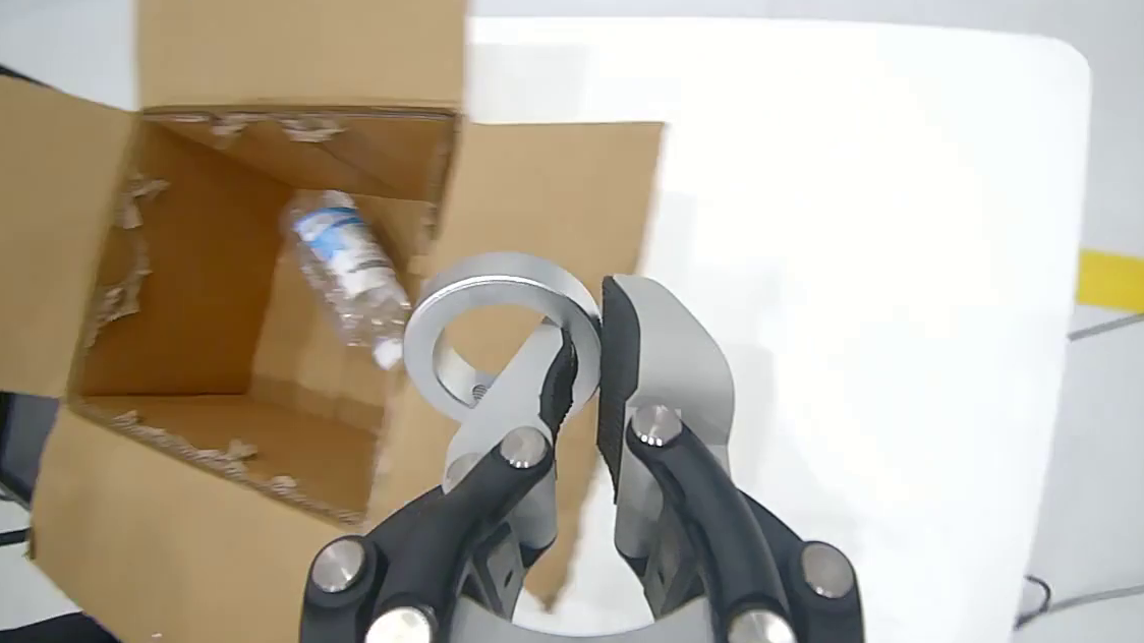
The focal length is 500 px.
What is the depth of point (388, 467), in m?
0.267
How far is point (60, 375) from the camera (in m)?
0.332
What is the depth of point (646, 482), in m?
0.082
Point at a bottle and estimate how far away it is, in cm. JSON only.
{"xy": [343, 265], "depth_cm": 41.7}
